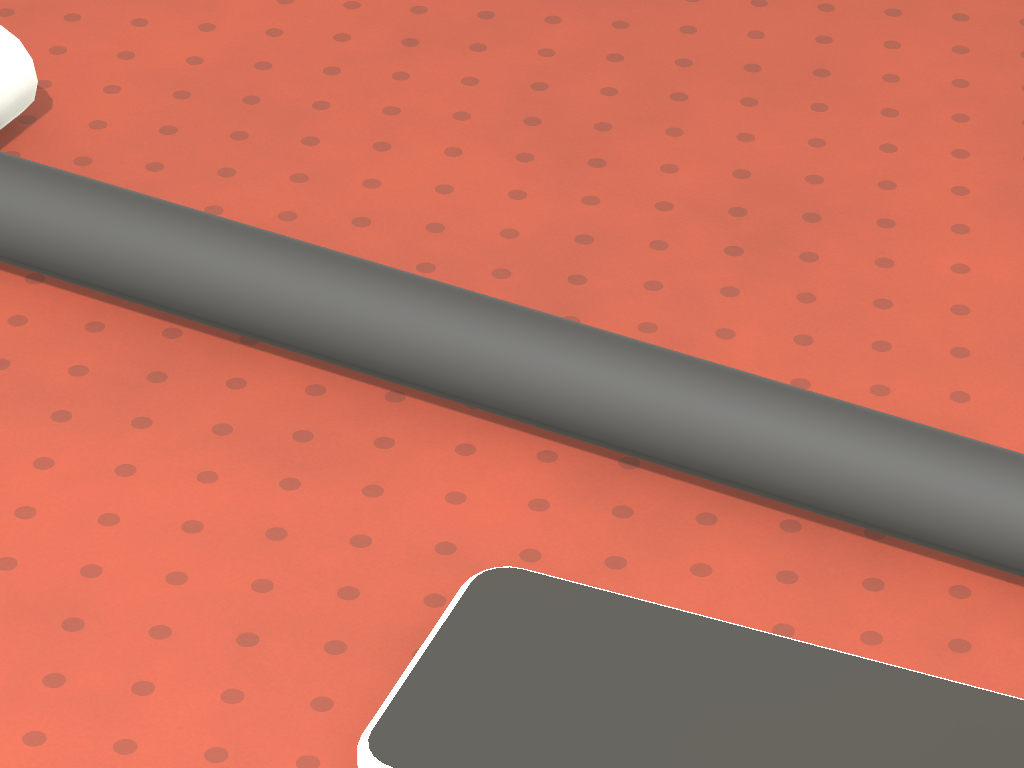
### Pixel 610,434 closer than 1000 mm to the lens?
Yes

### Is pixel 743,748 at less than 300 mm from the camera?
No

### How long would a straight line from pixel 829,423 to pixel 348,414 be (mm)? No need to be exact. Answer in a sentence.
Measured in 3D, the distance from pixel 829,423 to pixel 348,414 is 112 mm.

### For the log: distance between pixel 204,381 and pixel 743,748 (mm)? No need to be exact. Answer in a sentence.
From pixel 204,381 to pixel 743,748 it is 177 mm.

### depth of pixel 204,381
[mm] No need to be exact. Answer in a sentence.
Relative to the camera, pixel 204,381 sits at a depth of 791 mm.

